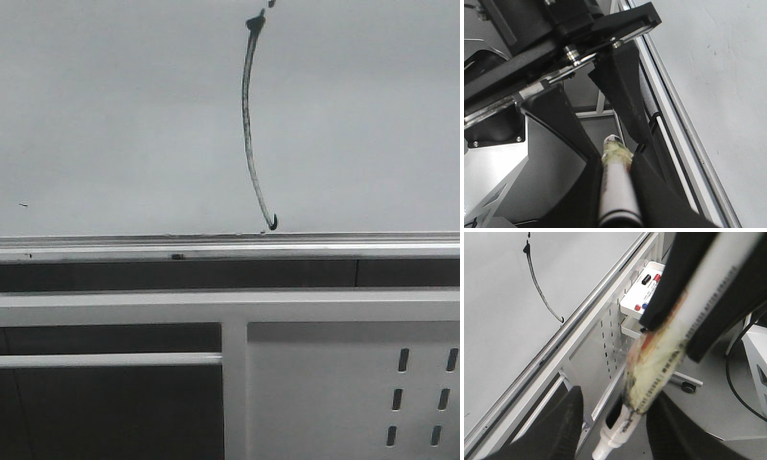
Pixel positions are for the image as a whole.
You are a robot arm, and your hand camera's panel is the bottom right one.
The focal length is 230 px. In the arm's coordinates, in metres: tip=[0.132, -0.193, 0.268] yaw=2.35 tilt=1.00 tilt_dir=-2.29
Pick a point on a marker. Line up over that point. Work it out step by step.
Marker: pixel (615, 431)
Spot straight below the gripper: (615, 403)
Gap right in the picture ≈ 0.000 m
Gap up in the picture ≈ -0.013 m
Picture right, in the arm's axes = (cos(yaw), sin(yaw)) = (cos(2.35), sin(2.35)) = (-0.703, 0.711)
Picture up, in the arm's axes = (-sin(yaw), cos(yaw)) = (-0.711, -0.703)
Move = gap right × picture right + gap up × picture up = 0.000 × (-0.703, 0.711) + (-0.013) × (-0.711, -0.703) = (0.009, 0.009) m
Target = tip + move = (0.132, -0.193) + (0.009, 0.009) = (0.141, -0.184) m
Distance to move = √(0.009² + 0.009²) = 0.013 m
Lined up before the move (within 0.02 m)? 0.013 < 0.02, so yes
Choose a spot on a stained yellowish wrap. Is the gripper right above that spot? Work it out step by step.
Stained yellowish wrap: pixel (657, 365)
Spot straight below the gripper: (615, 403)
Gap right in the picture ≈ 0.018 m
Gap up in the picture ≈ 0.004 m
Picture right, in the arm's axes = (cos(yaw), sin(yaw)) = (cos(2.35), sin(2.35)) = (-0.703, 0.711)
Picture up, in the arm's axes = (-sin(yaw), cos(yaw)) = (-0.711, -0.703)
Move = gap right × picture right + gap up × picture up = 0.018 × (-0.703, 0.711) + 0.004 × (-0.711, -0.703) = (-0.015, 0.010) m
Target = tip + move = (0.132, -0.193) + (-0.015, 0.010) = (0.117, -0.183) m
Distance to move = √((-0.015)² + 0.010²) = 0.018 m
Lined up (within 0.02 m)? 0.018 < 0.02, so yes
